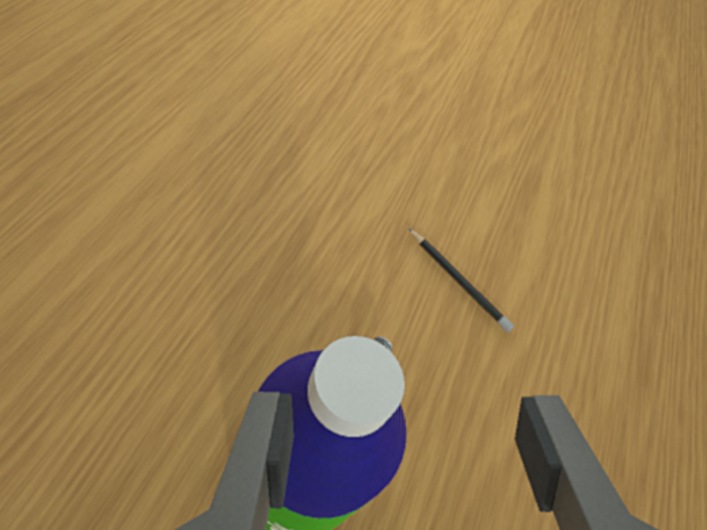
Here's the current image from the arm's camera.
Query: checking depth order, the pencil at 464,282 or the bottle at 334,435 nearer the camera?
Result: the bottle
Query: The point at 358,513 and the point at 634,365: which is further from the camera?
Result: the point at 634,365
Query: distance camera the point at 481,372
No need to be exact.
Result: 15 in
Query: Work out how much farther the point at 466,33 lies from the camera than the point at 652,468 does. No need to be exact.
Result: 9 in
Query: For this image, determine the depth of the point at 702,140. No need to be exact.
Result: 24 in
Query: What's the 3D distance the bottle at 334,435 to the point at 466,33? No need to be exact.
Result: 21 in
